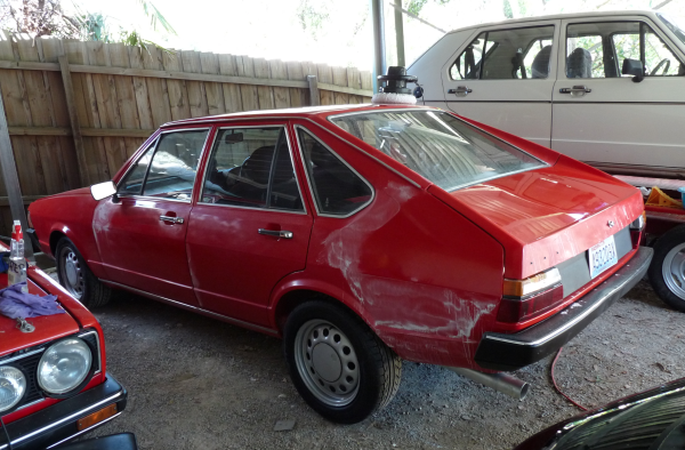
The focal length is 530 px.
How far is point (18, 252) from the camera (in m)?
2.293
